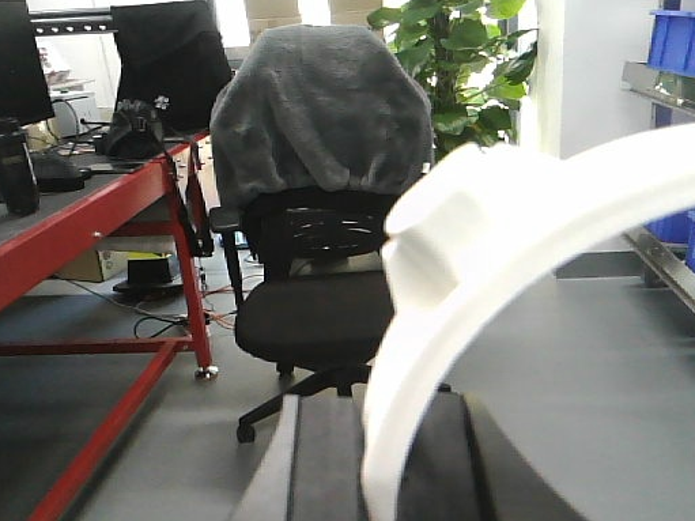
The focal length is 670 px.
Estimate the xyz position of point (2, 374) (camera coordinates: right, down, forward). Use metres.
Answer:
(-1.236, 0.411, 2.503)

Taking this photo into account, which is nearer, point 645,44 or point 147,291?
point 645,44

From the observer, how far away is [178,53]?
2209 millimetres

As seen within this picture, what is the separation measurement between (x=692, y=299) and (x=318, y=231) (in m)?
1.08

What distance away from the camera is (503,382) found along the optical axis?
2.08 metres

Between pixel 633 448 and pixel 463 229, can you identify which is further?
pixel 633 448

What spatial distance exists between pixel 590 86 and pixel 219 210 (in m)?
1.45

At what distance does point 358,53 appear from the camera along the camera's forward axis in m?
1.91

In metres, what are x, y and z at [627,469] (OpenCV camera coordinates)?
(0.701, 0.525, 1.668)

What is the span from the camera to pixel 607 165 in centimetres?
7.8

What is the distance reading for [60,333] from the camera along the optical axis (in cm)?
273.0

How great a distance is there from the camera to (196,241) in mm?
2159

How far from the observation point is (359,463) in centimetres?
8.7

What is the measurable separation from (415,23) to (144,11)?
3.950 ft

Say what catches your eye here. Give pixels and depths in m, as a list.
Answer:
- white curved pipe (597, 187): 0.075 m

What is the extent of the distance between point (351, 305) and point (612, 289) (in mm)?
1323

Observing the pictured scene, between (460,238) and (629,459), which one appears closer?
(460,238)

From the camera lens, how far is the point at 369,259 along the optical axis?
210.3 centimetres
